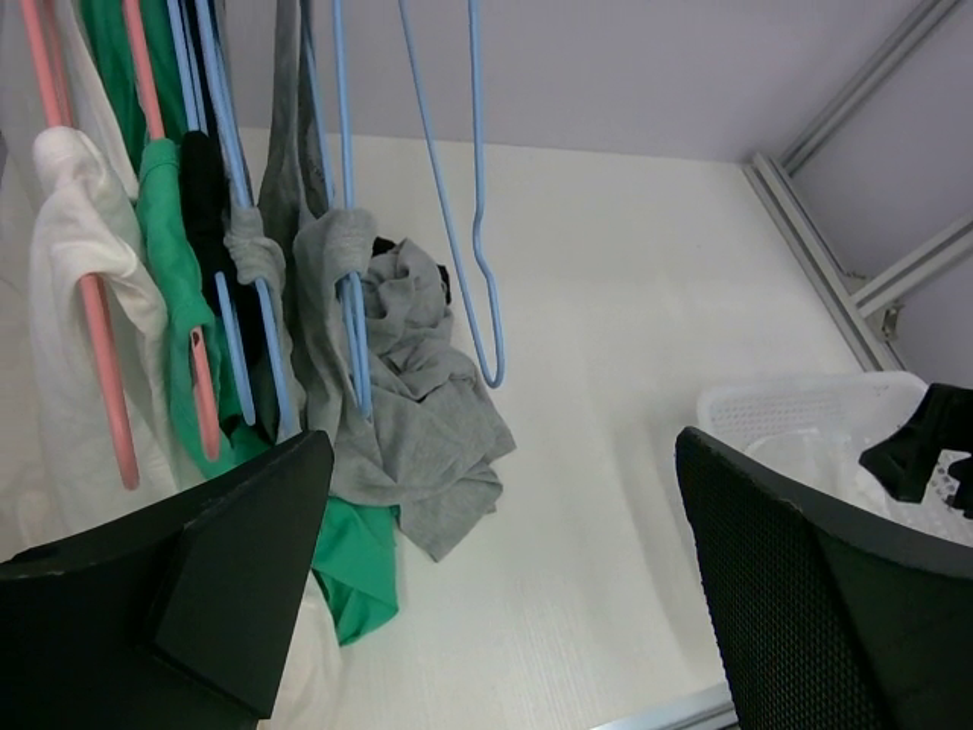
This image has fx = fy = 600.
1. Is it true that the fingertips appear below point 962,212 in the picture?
yes
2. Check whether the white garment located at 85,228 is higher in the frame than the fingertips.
yes
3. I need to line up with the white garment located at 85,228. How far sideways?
12.5cm to the left
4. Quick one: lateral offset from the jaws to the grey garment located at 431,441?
5.7cm to the left
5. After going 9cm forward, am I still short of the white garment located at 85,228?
no
